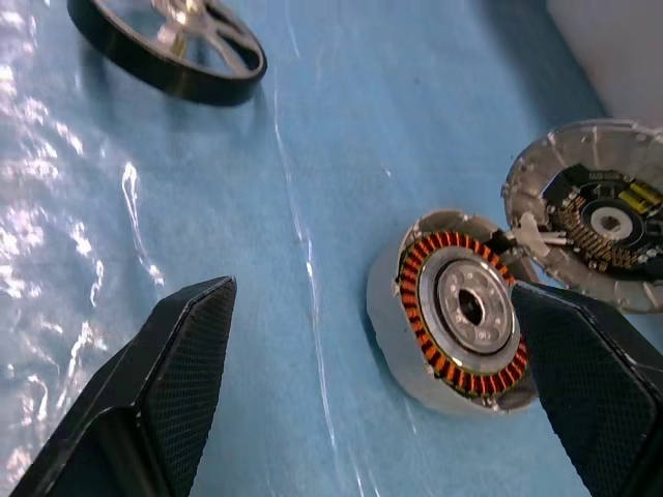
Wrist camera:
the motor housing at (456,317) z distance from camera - 18.0 cm
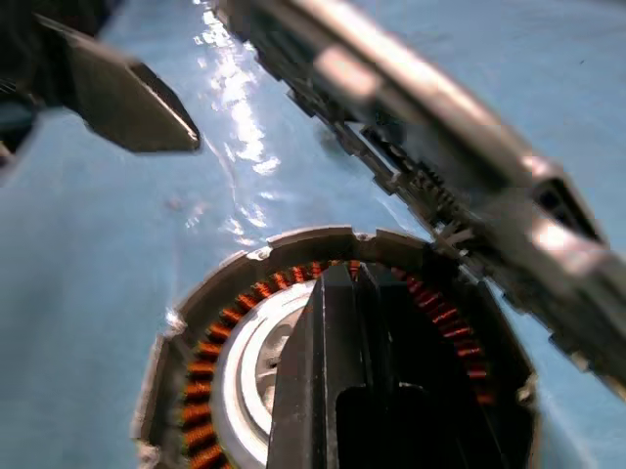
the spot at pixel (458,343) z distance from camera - 9.7 cm
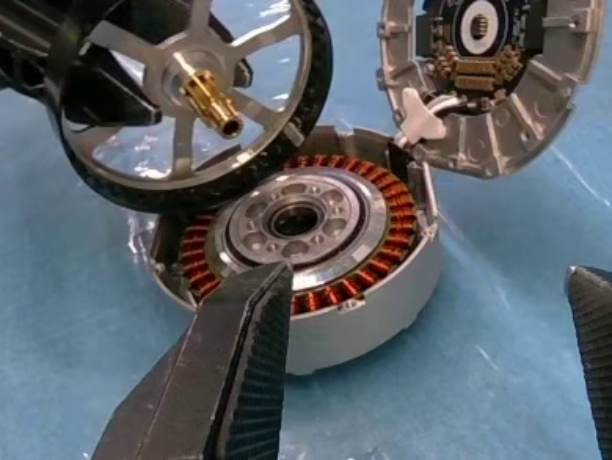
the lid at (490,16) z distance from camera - 18.4 cm
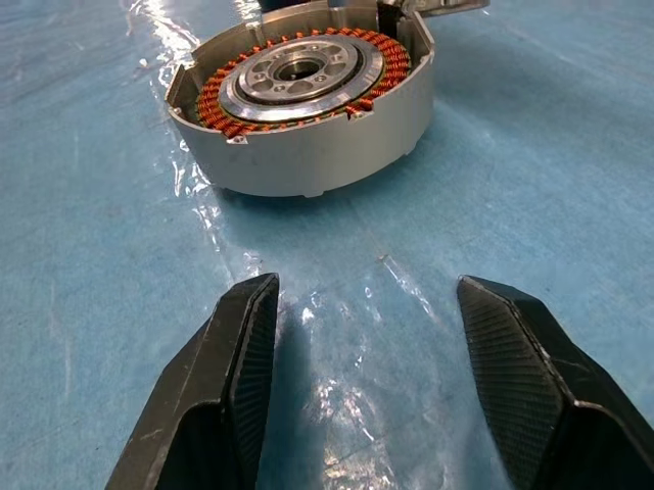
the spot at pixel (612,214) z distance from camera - 11.9 cm
